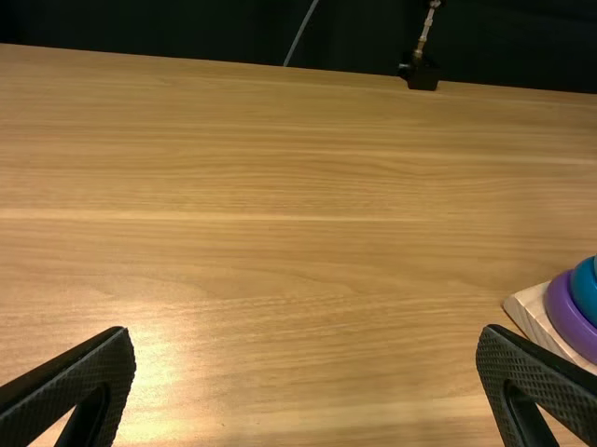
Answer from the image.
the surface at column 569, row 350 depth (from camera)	9in
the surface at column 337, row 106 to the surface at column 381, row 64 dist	10in
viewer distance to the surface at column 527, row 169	17in
